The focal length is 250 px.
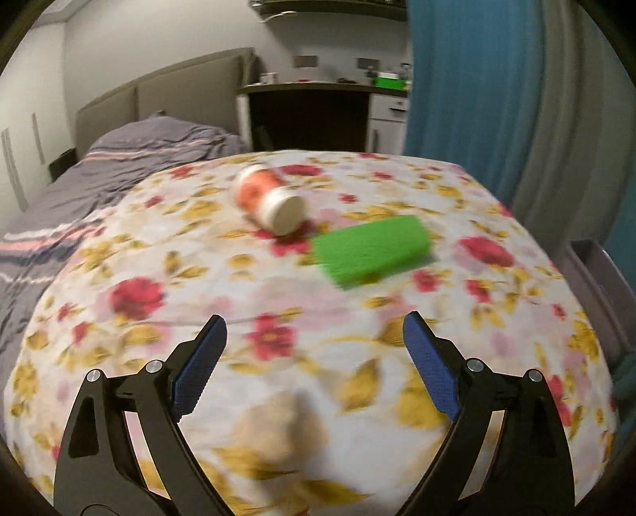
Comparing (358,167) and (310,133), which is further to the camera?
(310,133)

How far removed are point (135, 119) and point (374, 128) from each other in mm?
1728

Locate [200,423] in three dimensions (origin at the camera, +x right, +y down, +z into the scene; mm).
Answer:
(-80, 119, 123)

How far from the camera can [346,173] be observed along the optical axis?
1.426ft

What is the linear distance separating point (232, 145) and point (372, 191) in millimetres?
1061

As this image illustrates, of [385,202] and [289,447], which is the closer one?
[289,447]

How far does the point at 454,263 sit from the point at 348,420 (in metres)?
0.21

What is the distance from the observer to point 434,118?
0.85 meters

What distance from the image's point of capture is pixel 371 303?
0.687 feet

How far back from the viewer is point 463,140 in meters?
0.67

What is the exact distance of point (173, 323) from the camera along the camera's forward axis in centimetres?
18.5

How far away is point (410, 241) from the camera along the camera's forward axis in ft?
0.77

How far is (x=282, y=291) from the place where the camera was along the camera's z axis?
0.721 feet

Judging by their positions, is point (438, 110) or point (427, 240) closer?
point (427, 240)

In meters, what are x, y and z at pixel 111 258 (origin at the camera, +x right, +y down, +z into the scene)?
(-0.283, 0.008, 0.247)

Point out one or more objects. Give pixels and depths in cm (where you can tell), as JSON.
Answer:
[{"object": "green sponge-like block", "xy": [372, 250], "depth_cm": 22.8}, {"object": "paper cup", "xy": [270, 203], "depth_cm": 25.1}, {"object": "floral bedspread", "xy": [167, 254], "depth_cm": 25.7}, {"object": "dark desk", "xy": [310, 115], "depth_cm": 132.1}, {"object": "grey duvet", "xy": [99, 167]}]

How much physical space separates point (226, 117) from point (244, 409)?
159.3 centimetres

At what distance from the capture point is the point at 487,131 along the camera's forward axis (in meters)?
0.53
